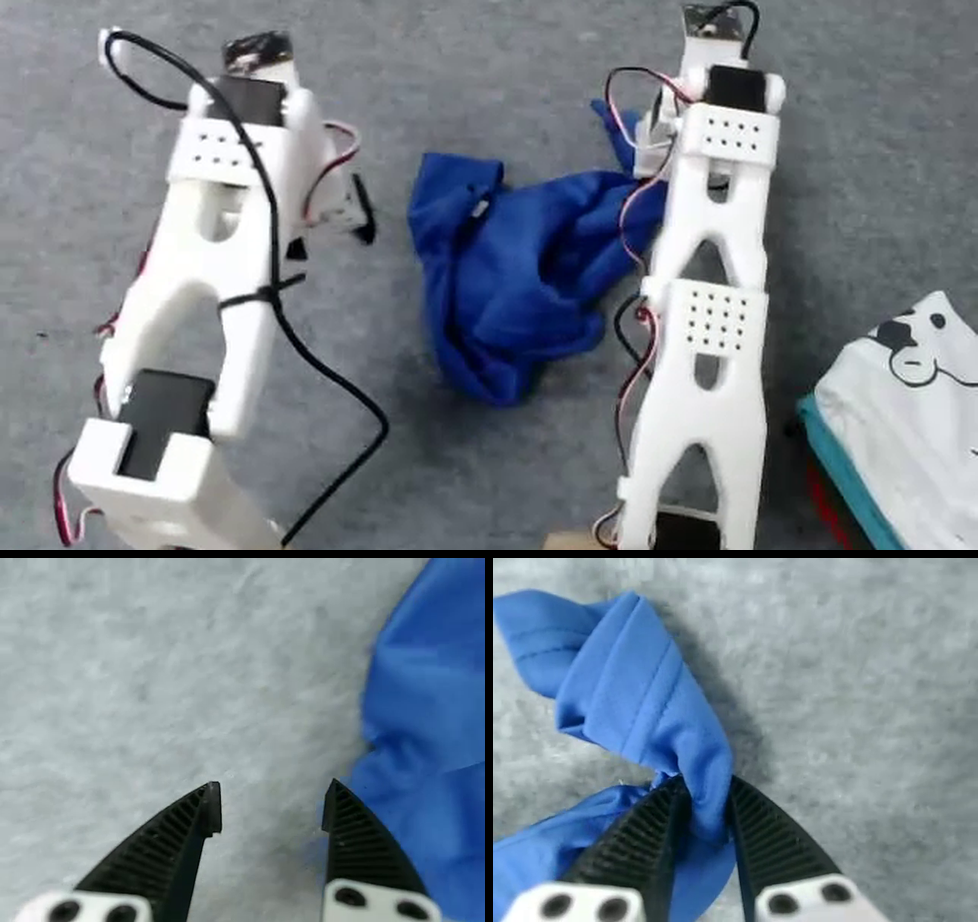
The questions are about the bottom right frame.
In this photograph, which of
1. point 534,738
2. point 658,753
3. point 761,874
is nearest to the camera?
point 761,874

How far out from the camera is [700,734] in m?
0.106

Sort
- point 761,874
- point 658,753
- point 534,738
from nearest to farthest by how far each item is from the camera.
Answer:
point 761,874
point 658,753
point 534,738

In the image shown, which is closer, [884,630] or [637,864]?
[637,864]

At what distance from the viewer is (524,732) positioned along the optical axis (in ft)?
0.420

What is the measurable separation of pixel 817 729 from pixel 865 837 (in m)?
0.047

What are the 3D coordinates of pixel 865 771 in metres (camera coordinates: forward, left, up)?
(0.124, -0.049, -0.013)

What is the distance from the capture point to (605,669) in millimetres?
96

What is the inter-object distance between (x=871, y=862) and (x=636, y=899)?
9.8cm

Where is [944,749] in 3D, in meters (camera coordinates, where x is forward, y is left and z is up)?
(0.120, -0.074, -0.005)

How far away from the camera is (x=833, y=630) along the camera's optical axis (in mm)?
110

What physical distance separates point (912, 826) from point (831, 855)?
1.26 inches

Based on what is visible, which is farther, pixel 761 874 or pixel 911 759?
pixel 911 759

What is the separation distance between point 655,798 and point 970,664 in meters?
0.110

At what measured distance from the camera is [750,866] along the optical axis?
0.088 m

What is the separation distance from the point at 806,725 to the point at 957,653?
2.06 inches

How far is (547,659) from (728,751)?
0.058 metres

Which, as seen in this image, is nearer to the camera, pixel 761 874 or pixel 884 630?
pixel 761 874

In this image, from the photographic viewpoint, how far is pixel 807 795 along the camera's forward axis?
0.128 m

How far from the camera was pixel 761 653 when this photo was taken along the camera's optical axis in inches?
4.49

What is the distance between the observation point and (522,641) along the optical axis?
9.2cm

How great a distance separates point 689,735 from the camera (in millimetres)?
105

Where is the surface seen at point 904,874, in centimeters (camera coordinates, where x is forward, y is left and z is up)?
(13.6, -6.8, -5.5)
